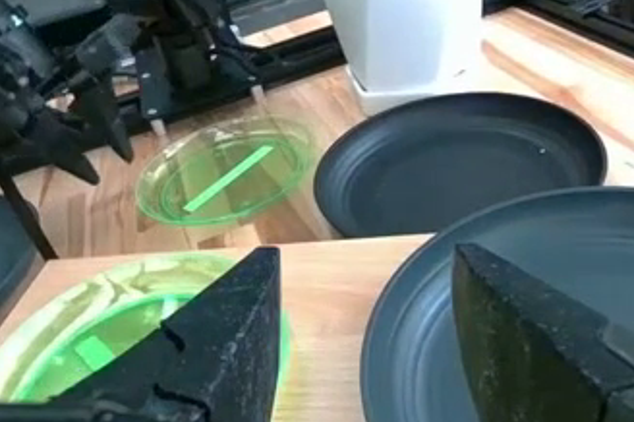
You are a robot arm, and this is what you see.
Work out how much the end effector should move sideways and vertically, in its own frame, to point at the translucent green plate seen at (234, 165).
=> left 7.8 centimetres and down 14.0 centimetres
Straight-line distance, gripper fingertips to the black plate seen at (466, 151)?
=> 39.0 centimetres
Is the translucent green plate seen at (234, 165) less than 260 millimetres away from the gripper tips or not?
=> no
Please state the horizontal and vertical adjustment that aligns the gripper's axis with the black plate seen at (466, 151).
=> right 11.0 centimetres and down 10.6 centimetres
